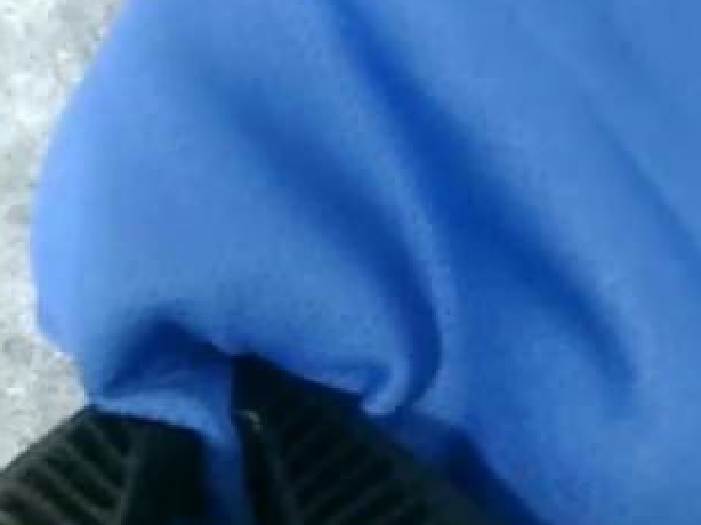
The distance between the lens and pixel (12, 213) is 11.6 cm.
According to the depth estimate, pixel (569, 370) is 11.4 cm from the camera.
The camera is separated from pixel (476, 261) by 11.2 cm.
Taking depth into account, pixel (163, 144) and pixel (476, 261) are 3.6 cm apart.
